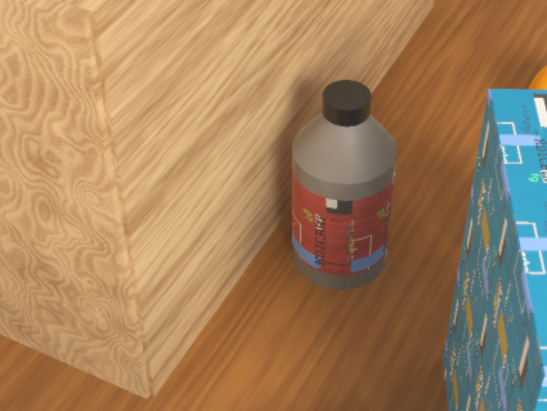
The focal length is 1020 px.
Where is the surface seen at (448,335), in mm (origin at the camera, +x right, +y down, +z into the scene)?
(109, 81, 634)

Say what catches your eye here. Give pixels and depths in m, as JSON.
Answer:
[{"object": "bottle", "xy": [343, 191], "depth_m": 0.638}]

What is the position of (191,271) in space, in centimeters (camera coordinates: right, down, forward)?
(-5.1, 4.0, 63.1)

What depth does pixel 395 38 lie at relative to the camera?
2.856 ft

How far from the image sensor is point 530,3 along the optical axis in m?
0.953

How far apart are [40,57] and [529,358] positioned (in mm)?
256

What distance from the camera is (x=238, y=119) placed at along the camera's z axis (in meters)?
0.622

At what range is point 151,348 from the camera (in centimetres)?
61.4

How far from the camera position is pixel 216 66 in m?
0.571

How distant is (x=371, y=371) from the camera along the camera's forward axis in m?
0.653

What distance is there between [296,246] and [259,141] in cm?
8.3

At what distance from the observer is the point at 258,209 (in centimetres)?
70.2

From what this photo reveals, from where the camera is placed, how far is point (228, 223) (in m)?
0.661
